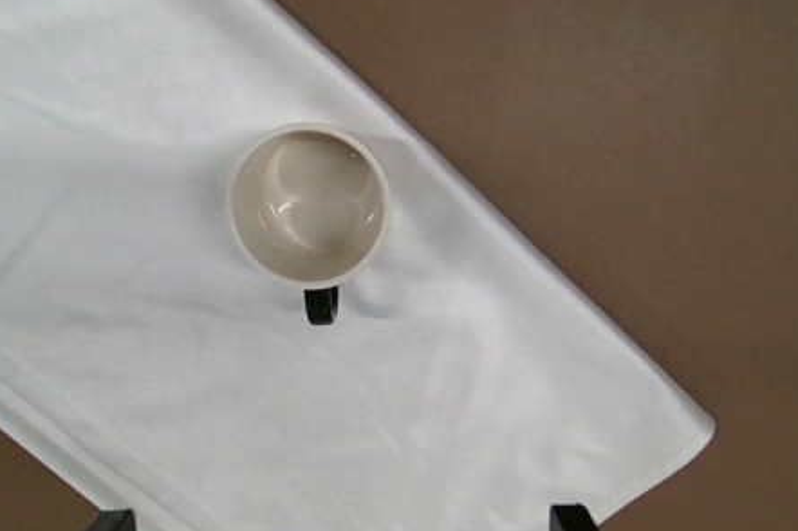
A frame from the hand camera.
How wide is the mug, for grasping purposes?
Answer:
10.3 cm
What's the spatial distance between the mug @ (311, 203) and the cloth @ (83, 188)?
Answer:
15.6 cm
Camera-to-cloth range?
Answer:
47.3 cm
